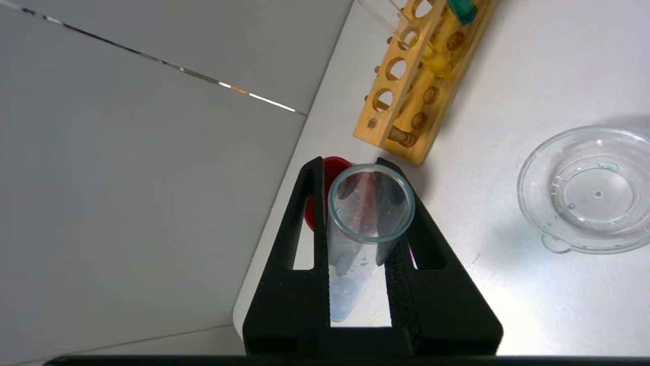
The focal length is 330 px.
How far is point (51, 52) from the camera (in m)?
0.302
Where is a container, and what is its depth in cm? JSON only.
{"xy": [523, 203], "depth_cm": 27.4}
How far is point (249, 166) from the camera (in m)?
0.490
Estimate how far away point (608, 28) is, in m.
0.257
